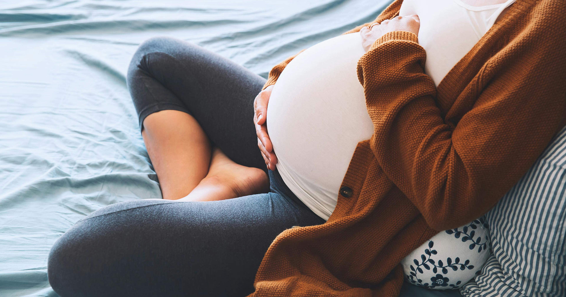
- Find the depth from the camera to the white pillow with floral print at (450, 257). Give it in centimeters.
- 79.0 centimeters
